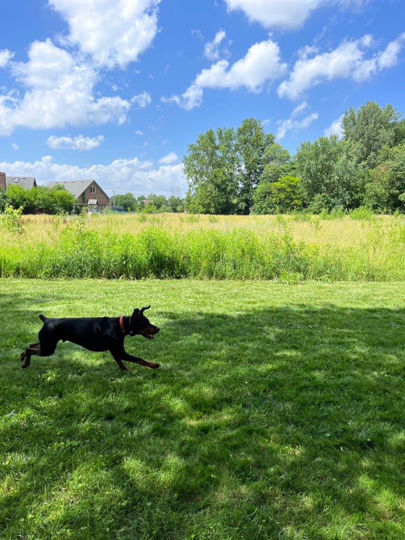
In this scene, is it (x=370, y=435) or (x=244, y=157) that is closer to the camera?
(x=370, y=435)

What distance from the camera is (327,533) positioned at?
144cm

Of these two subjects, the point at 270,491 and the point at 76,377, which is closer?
the point at 270,491

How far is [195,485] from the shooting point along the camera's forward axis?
5.43ft

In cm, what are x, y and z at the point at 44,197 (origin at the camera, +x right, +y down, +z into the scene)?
(-2078, -954, 4116)

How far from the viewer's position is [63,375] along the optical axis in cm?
283

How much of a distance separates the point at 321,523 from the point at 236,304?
4.18 metres

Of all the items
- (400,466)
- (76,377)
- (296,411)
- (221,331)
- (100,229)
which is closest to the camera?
(400,466)

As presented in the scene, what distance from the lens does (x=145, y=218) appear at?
15.2 metres

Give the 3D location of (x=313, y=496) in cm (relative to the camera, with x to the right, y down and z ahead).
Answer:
(57, 117, 161)

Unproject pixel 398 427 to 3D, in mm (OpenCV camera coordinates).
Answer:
(1379, 1109, 2201)

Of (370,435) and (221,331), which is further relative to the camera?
(221,331)

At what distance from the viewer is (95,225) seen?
12039mm

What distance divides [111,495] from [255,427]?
995 millimetres

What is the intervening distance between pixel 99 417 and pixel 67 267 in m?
6.58

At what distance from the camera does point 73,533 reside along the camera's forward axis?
4.52 ft

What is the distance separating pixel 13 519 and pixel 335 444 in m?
1.82

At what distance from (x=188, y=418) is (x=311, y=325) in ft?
9.51

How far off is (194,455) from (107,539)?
640 millimetres

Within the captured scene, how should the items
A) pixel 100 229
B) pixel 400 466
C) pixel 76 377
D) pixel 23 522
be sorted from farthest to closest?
1. pixel 100 229
2. pixel 76 377
3. pixel 400 466
4. pixel 23 522

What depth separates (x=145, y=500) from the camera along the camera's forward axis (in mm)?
1562

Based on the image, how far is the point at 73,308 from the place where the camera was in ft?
16.3

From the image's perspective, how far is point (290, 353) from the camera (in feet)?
11.4
